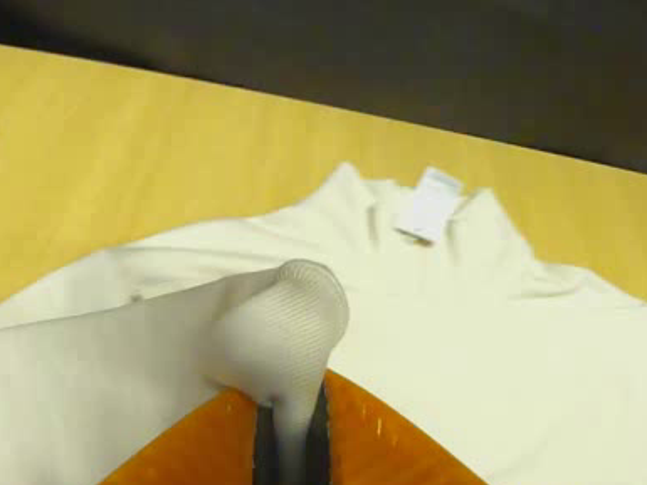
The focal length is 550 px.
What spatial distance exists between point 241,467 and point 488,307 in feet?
1.046

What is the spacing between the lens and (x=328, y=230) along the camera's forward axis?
0.415m

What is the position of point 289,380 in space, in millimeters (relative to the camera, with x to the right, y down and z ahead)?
(-8, 41, 137)

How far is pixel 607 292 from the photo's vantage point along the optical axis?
0.422 meters

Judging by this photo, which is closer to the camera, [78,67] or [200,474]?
[200,474]

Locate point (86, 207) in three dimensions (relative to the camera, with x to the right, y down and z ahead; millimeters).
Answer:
(-182, -26, 385)

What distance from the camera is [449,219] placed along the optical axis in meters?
0.442

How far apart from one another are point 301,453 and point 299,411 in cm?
1.5

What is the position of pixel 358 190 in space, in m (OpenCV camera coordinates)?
(0.030, -0.049, 0.446)

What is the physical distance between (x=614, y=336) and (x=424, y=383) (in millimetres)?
177

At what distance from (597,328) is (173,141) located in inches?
15.75

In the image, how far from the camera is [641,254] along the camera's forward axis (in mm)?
473

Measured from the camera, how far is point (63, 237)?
0.363 m

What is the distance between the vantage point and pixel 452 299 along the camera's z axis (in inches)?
15.45

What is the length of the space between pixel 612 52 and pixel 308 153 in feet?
0.965

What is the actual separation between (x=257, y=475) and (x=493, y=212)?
1.292ft

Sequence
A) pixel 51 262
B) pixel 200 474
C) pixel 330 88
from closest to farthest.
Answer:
pixel 200 474, pixel 51 262, pixel 330 88

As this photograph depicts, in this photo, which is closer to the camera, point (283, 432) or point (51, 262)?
point (283, 432)

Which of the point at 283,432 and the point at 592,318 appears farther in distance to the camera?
the point at 592,318

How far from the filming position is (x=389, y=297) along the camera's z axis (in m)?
0.386

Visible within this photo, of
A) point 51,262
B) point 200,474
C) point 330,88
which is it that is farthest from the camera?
point 330,88

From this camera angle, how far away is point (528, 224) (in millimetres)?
456

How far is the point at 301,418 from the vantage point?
0.430 ft
